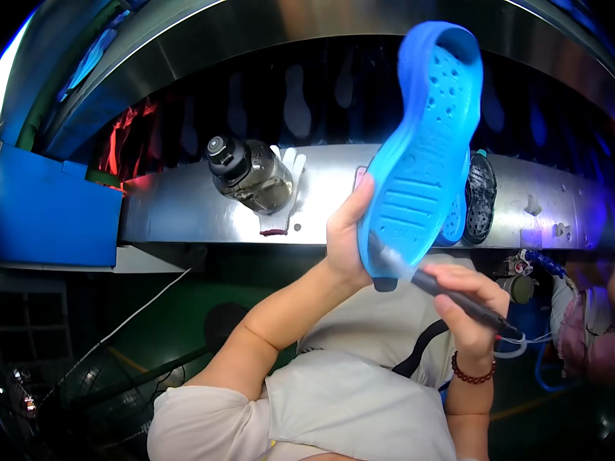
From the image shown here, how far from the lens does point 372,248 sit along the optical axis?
19.6 centimetres

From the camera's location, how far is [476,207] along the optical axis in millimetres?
416

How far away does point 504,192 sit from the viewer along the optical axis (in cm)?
44.9

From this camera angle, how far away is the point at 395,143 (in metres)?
0.176

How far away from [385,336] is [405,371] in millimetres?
68

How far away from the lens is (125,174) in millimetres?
793

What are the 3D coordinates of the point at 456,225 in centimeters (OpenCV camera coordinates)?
(30.6, -1.4, 41.7)

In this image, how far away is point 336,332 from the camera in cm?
37.0

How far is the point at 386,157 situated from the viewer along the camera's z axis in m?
0.178

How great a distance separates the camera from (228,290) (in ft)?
5.114

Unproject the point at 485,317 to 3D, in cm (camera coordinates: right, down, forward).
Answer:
(15.1, 7.1, 14.8)

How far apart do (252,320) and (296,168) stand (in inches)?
14.49

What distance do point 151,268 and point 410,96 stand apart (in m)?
1.030

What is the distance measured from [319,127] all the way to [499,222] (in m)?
0.516

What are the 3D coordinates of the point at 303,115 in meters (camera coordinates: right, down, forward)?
(-0.012, -0.309, 0.583)

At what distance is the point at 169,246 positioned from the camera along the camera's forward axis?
36.71 inches
